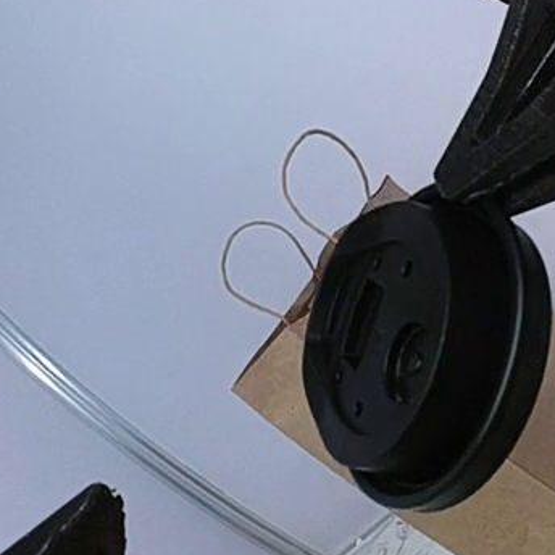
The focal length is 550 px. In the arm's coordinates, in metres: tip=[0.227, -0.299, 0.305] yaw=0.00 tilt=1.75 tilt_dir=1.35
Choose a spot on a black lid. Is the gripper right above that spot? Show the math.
Black lid: at (429, 317)
Where the gripper would land: below the image
Gap right in the image ≈ 0.035 m
Gap up in the image ≈ 0.030 m
Image right, in the arm's axes = (cos(yaw), sin(yaw)) = (cos(0.00), sin(0.00)) = (1.000, 0.000)
Image up, in the arm's axes = (-sin(yaw), cos(yaw)) = (0.000, 1.000)
Move = gap right × image right + gap up × image up = 0.035 × (1.000, 0.000) + 0.030 × (0.000, 1.000) = (0.035, 0.030) m
Goal = tip + move = (0.227, -0.299) + (0.035, 0.030) = (0.262, -0.269) m
Length of the move = √(0.035² + 0.030²) = 0.046 m
Lined up (within 0.02 m)? 0.046 ≥ 0.02, so no
